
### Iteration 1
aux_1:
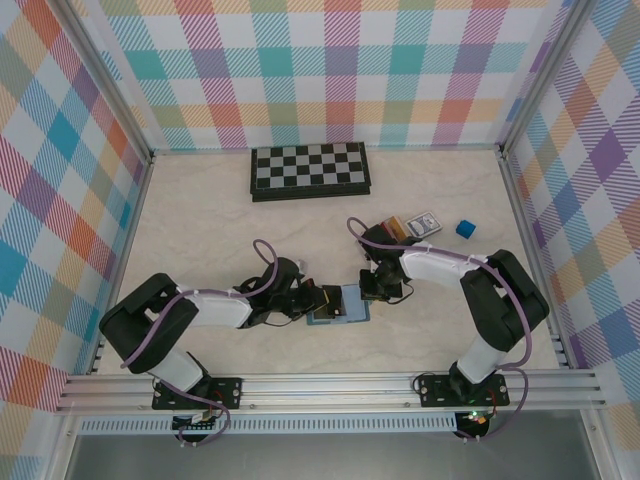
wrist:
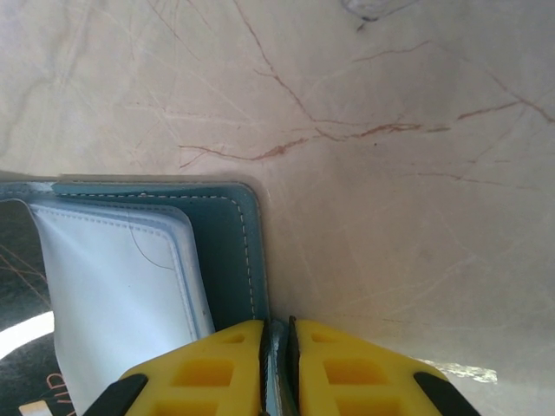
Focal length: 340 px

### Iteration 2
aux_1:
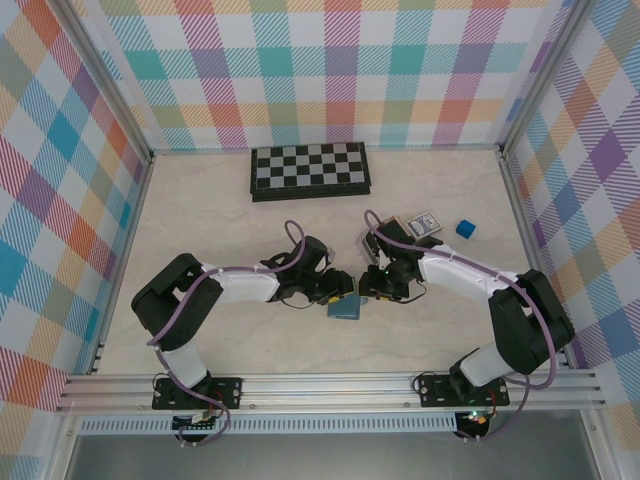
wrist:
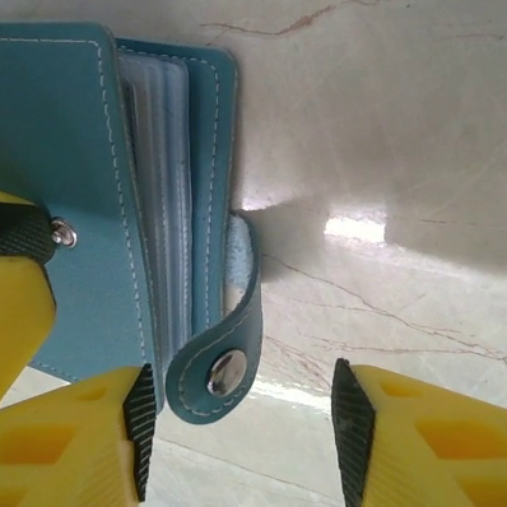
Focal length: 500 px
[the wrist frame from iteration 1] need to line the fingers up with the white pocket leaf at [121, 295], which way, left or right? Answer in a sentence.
The side of the gripper that the white pocket leaf at [121, 295] is on is the left.
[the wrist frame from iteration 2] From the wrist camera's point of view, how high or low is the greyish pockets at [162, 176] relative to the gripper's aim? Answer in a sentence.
In the end effector frame, the vertical misalignment between the approach axis and the greyish pockets at [162, 176] is 2.6 cm up.
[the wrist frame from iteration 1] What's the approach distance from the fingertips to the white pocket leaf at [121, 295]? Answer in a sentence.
Measured along the approach axis, the fingertips are short of the white pocket leaf at [121, 295] by 0.6 cm.
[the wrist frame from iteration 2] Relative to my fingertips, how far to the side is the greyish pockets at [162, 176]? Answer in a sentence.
The TCP must translate sideways to align with the greyish pockets at [162, 176], by 1.9 cm left.
